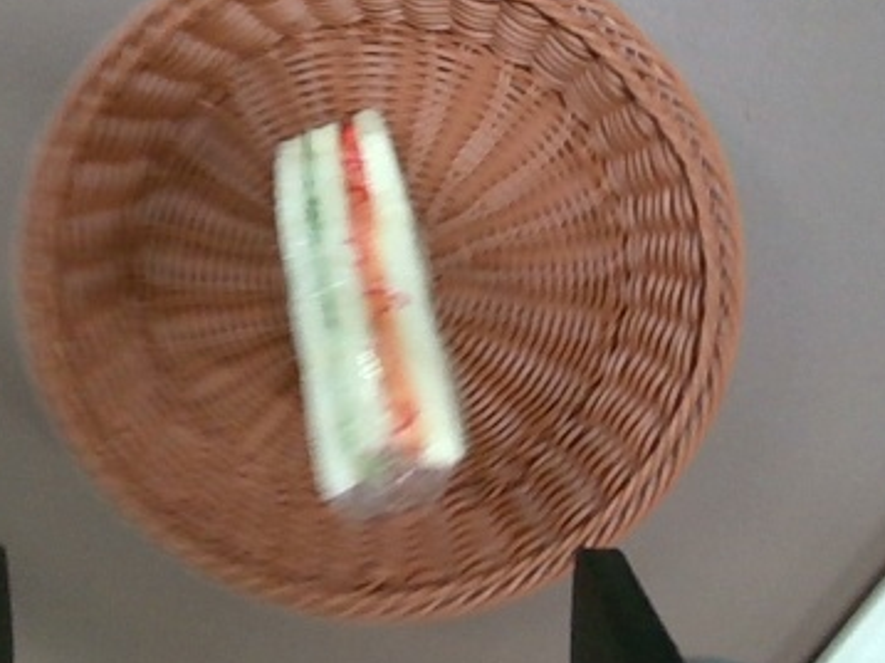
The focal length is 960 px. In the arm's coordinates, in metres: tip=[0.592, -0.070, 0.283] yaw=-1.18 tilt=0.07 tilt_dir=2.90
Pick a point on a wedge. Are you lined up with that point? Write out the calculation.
Wedge: pixel (369, 315)
Where the gripper would land: (356, 277)
Gap right in the picture: about 0.005 m
Gap up in the picture: about -0.012 m
Picture right, in the arm's axes = (cos(yaw), sin(yaw)) = (cos(-1.18), sin(-1.18)) = (0.381, -0.925)
Picture up, in the arm's axes = (-sin(yaw), cos(yaw)) = (0.925, 0.381)
Move = gap right * picture right + gap up * picture up = 0.005 * (0.381, -0.925) + (-0.012) * (0.925, 0.381) = (-0.009, -0.009) m
Target = tip + move = (0.592, -0.070) + (-0.009, -0.009) = (0.583, -0.079) m
Distance to move = sqrt((-0.009)^2 + (-0.009)^2) = 0.013 m
Lined up (within 0.02 m)? 0.013 < 0.02, so yes
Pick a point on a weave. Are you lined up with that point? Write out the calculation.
Weave: pixel (609, 263)
Where the gripper would land: (356, 277)
Gap right in the picture: about 0.109 m
Gap up in the picture: about -0.012 m
Picture right, in the arm's axes = (cos(yaw), sin(yaw)) = (cos(-1.18), sin(-1.18)) = (0.381, -0.925)
Picture up, in the arm's axes = (-sin(yaw), cos(yaw)) = (0.925, 0.381)
Move = gap right * picture right + gap up * picture up = 0.109 * (0.381, -0.925) + (-0.012) * (0.925, 0.381) = (0.030, -0.105) m
Target = tip + move = (0.592, -0.070) + (0.030, -0.105) = (0.622, -0.175) m
Distance to move = sqrt(0.030^2 + (-0.105)^2) = 0.109 m
Lined up (within 0.02 m)? 0.109 >= 0.02, so no
